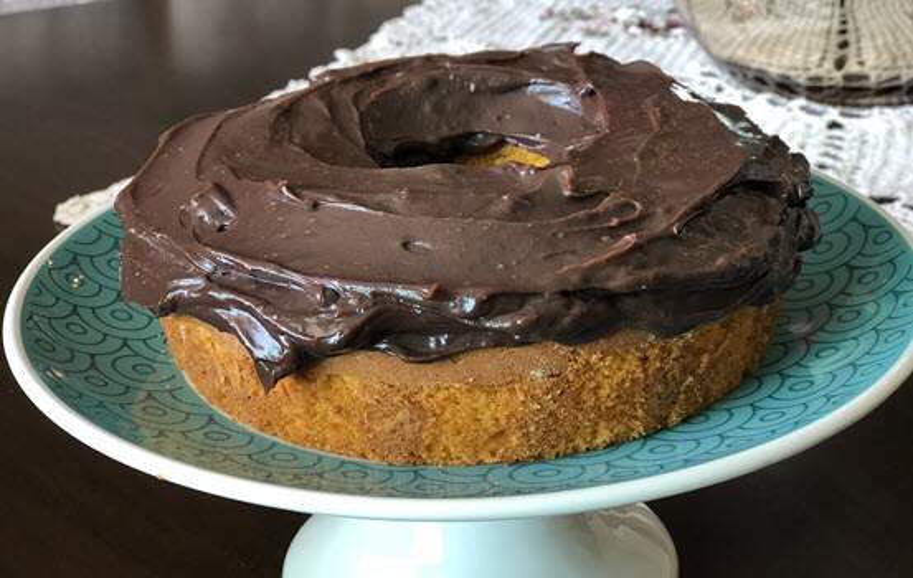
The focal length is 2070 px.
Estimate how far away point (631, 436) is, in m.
0.704
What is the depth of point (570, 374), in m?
0.688
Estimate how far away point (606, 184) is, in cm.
71.5
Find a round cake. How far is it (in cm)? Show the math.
Location: (468, 253)
Opposite edges: (121, 273), (814, 238)
Span in the image = √((814 − 121)² + (273 − 238)²) = 694 px
Actual span ≈ 23.5 cm
Distance = focal length × actual span / span in the image = 2070 × 23.5 / 694 = 70.1 cm
